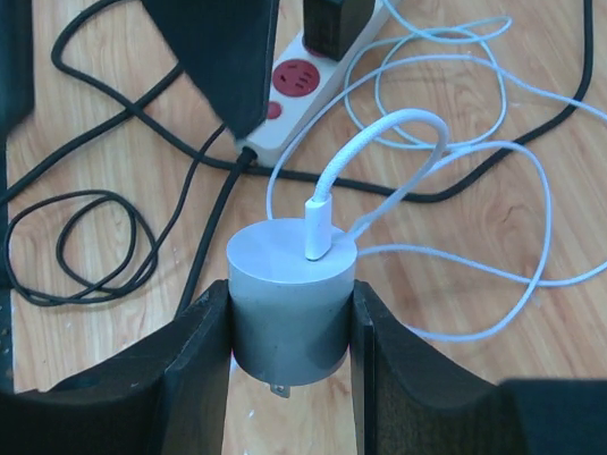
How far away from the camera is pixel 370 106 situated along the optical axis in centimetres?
40.0

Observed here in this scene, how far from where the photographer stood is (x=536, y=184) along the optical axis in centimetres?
36.6

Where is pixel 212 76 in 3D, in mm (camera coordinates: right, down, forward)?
(-28, -47, 152)

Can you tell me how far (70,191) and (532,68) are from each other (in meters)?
0.391

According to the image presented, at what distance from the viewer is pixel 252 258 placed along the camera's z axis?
124 mm

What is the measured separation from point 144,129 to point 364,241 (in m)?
0.200

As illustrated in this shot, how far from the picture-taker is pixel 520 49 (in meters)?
0.419

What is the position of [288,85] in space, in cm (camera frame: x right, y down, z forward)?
(-1.1, -10.8, 37.3)

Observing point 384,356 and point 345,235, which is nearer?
point 384,356

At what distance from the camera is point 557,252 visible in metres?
0.344

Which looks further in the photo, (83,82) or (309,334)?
(83,82)

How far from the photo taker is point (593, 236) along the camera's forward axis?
34.8 centimetres

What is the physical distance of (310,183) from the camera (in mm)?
373

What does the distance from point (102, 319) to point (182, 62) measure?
236mm

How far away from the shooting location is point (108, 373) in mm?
79

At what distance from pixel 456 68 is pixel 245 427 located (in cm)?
32.8

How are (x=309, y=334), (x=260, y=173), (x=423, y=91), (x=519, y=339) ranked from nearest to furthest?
1. (x=309, y=334)
2. (x=519, y=339)
3. (x=260, y=173)
4. (x=423, y=91)

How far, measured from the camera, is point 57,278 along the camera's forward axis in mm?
348

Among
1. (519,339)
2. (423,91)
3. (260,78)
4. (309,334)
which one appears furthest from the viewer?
(423,91)

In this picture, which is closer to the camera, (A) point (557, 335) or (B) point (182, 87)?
(A) point (557, 335)

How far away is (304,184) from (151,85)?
161 mm

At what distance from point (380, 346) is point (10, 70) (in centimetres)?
7.4

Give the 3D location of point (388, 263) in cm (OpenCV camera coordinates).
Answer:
(6.0, 2.6, 34.5)
